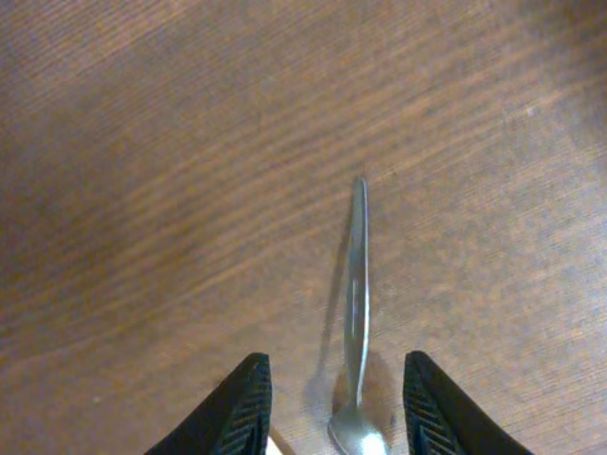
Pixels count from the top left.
### Report the horizontal and vertical correction that brings the gripper in line with the metal spoon near (357, 436).
Translate 0.8 cm right and 8.8 cm down.

### How far ahead of the fingertips is the metal spoon near (357, 436), measured along the gripper's pointing direction?
Something like 5.0 cm.

